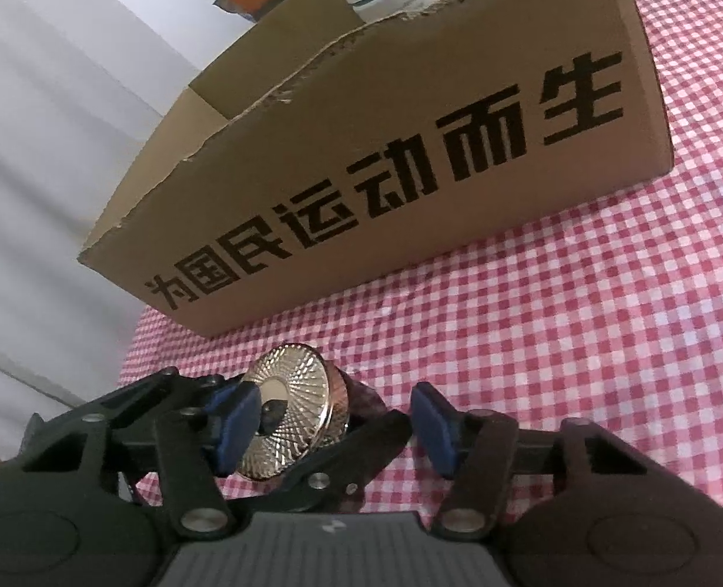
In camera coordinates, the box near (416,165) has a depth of 16.1 cm.
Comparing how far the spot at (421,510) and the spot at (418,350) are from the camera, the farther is the spot at (418,350).
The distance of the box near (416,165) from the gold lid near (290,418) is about 10.2 cm.
